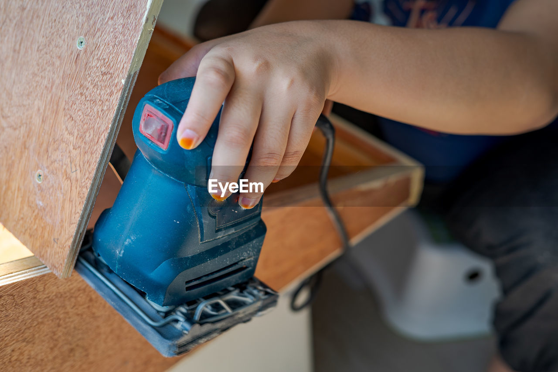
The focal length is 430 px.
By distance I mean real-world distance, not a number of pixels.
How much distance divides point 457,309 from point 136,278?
3.16ft

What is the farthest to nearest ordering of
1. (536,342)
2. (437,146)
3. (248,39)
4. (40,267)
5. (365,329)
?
(365,329), (437,146), (536,342), (40,267), (248,39)

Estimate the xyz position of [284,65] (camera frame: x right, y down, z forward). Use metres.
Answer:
(0.00, -0.10, 0.35)

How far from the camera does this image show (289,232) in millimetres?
651

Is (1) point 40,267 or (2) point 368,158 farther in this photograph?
(2) point 368,158

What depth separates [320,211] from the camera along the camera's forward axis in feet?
2.27

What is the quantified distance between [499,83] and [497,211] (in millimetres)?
406

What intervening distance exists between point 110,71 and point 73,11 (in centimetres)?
9

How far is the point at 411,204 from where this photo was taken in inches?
35.4

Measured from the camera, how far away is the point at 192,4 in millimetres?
2064

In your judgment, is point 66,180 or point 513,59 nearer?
point 66,180

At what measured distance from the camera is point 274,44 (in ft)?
1.18

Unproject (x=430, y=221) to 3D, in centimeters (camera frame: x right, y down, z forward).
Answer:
(37, 9, 105)

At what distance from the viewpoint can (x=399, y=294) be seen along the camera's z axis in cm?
113

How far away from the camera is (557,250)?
0.76 meters

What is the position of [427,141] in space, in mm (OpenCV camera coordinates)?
(331, -98, 964)

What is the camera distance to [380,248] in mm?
1205

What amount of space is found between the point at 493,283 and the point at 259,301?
0.89m

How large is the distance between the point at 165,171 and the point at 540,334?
0.77 metres

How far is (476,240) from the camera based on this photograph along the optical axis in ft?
2.88

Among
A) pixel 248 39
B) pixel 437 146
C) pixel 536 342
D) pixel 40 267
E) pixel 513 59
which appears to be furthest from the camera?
pixel 437 146

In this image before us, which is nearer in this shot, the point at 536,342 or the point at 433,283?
the point at 536,342

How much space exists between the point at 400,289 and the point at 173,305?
0.85 m
